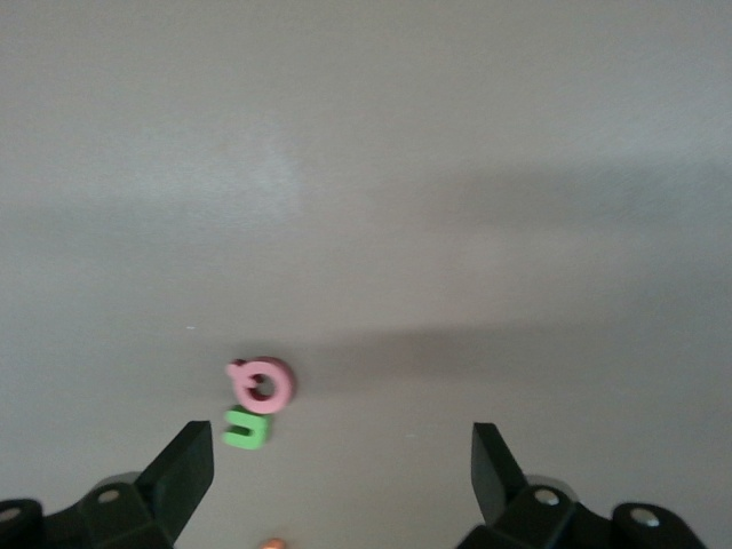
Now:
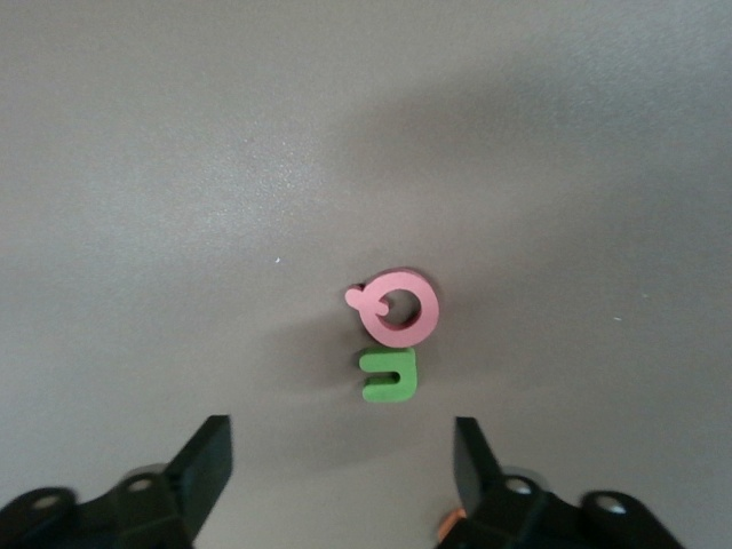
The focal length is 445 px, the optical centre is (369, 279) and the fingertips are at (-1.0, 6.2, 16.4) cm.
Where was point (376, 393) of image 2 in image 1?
[233, 439]
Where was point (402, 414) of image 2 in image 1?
[248, 459]
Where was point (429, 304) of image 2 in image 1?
[284, 390]
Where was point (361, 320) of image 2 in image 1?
[234, 387]
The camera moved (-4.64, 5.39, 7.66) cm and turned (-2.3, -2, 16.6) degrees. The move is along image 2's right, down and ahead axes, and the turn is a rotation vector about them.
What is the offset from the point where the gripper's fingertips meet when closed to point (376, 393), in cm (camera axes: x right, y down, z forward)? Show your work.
Match in image 1: (233, 439)
Lens distortion: small
With the camera's turn undone = (233, 439) rotated by (2.3, 2, -16.6) degrees = (299, 447)
Parallax in x = 299 - 376 = -77 px
Pixels from centre = 299 - 369 = -70 px
Depth = (focal length * move right - pixels from centre * move ahead) / parallax = (445 * (-4.64) - (-70) * 7.66) / (-77) = (-2064.8 - (-536.2)) / (-77) = -1528.6 / (-77) = 19.9 cm
Right of the camera = (x - centre x) * depth / focal length = (376 - 369) * 19.9 / 445 = 0.3 cm
Down from the camera = (y - centre y) * depth / focal length = (393 - 279) * 19.9 / 445 = 5.1 cm
From the fingertips = (right, down, depth) - fingertips = (0.3, 5.1, 19.9) - (-1.0, 6.2, 16.4) = (1.3, -1.1, 3.5) cm
Between the fingers? no
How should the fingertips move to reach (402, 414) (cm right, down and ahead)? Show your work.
Match in image 1: (248, 459)
Lens distortion: small
With the camera's turn undone = (248, 459) rotated by (2.3, 2, -16.6) degrees = (319, 462)
Parallax in x = 319 - 402 = -83 px
Pixels from centre = 319 - 369 = -50 px
Depth = (focal length * move right - pixels from centre * move ahead) / parallax = (445 * (-4.64) - (-50) * 7.66) / (-83) = (-2064.8 - (-383)) / (-83) = -1681.8 / (-83) = 20.3 cm
Right of the camera = (x - centre x) * depth / focal length = (402 - 369) * 20.3 / 445 = 1.5 cm
Down from the camera = (y - centre y) * depth / focal length = (414 - 279) * 20.3 / 445 = 6.2 cm
From the fingertips = (right, down, depth) - fingertips = (1.5, 6.2, 20.3) - (-1.0, 6.2, 16.4) = (2.5, 0.0, 3.9) cm
Between the fingers? no
